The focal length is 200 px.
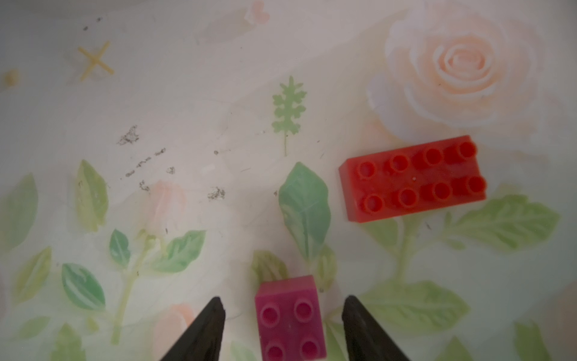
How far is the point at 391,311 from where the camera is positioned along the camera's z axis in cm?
11.4

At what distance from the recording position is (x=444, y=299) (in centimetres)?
11.3

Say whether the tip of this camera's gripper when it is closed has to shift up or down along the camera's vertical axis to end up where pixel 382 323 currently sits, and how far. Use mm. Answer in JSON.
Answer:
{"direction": "down", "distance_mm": 20}

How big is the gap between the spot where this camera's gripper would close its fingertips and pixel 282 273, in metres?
0.024

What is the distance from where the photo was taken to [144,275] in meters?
0.123

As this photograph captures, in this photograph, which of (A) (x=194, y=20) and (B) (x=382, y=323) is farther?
(A) (x=194, y=20)

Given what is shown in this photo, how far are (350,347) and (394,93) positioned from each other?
130 mm

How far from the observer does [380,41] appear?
129mm

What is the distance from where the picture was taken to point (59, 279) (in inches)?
4.95

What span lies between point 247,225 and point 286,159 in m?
0.044

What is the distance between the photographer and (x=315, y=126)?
12.6 cm

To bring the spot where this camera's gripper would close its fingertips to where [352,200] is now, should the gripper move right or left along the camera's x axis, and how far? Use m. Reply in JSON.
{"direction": "right", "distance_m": 0.037}

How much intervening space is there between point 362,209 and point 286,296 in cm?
5.6

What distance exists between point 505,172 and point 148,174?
8.48 inches

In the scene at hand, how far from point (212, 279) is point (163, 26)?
16.1 centimetres

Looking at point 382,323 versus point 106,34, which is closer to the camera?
point 382,323

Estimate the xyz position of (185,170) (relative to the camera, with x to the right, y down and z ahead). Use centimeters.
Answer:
(-6.2, -1.1, 12.8)

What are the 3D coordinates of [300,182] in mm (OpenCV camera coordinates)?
(10, -3, 123)

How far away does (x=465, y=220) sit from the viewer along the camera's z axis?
11.6 centimetres

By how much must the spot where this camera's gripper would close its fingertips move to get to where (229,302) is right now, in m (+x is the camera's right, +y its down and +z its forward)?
(-0.032, 0.012, 0.024)

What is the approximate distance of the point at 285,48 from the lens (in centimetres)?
13.2

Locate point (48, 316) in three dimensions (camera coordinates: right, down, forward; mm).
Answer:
(-145, 74, 124)

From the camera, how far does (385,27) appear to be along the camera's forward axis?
129mm
